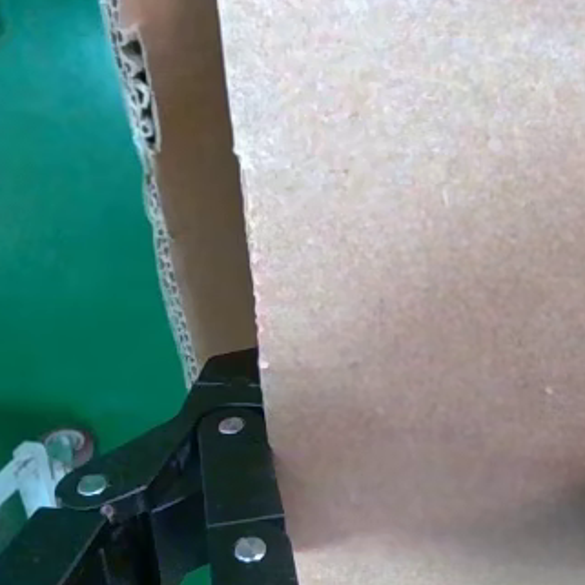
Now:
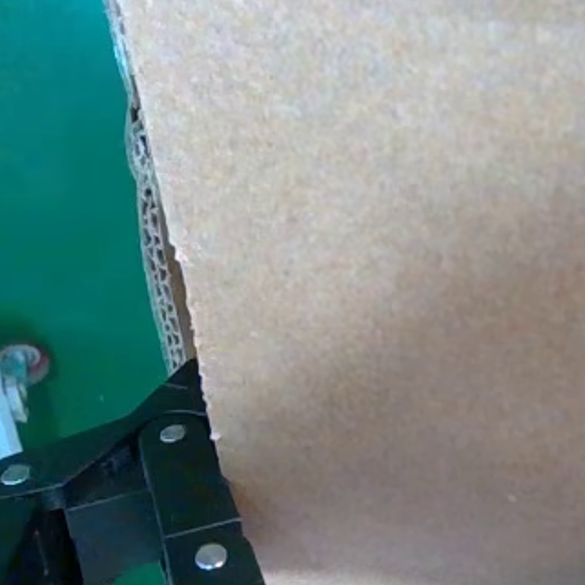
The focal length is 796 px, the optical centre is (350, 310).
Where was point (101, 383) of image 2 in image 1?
hidden
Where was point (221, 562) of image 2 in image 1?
on the gripper
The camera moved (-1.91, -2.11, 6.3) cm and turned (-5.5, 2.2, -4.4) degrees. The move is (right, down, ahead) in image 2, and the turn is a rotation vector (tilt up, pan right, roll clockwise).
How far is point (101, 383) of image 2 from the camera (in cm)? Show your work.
In image 1: hidden, so can't triangulate
Estimated depth ≈ 124.8 cm
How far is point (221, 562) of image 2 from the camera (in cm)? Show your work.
In image 1: it moves with the camera, so can't triangulate
Estimated depth ≈ 9.8 cm
